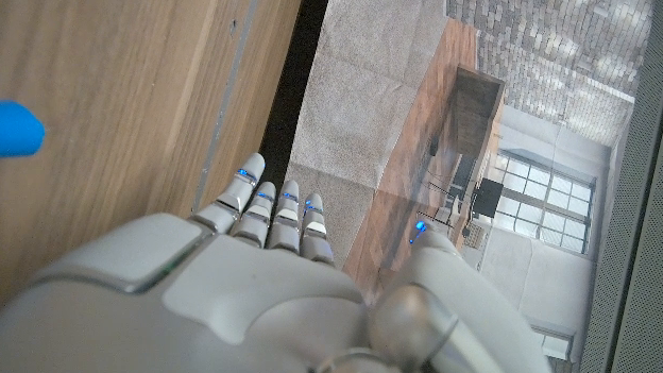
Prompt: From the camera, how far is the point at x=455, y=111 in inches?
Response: Approximately 21.1 in

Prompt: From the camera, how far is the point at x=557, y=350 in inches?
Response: Approximately 22.2 in

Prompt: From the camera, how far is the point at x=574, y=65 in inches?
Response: Approximately 22.8 in

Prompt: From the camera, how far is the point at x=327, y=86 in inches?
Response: Approximately 19.7 in

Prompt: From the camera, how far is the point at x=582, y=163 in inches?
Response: Approximately 22.8 in

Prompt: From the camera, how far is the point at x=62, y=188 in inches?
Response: Approximately 4.5 in

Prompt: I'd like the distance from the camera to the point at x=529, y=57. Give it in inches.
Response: Approximately 22.2 in

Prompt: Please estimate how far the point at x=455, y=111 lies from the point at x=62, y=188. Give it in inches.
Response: Approximately 24.0 in

